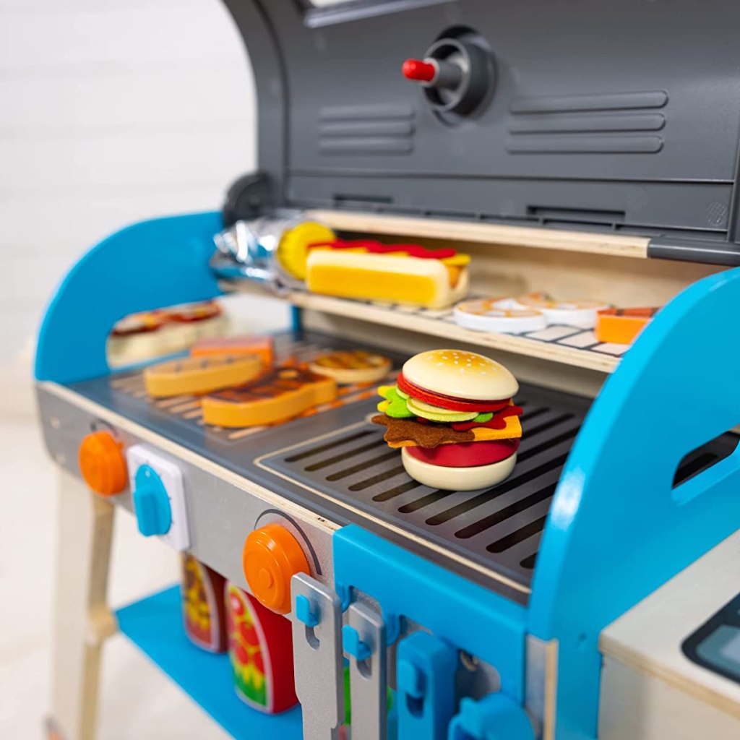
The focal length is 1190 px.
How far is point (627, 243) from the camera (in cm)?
64.1
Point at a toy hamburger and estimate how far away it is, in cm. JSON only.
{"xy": [453, 419], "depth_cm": 60.1}
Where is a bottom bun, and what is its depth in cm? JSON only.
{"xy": [457, 472], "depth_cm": 59.9}
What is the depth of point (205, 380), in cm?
76.8
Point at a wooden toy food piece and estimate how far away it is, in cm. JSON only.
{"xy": [388, 272], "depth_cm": 73.3}
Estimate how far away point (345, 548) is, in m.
0.56
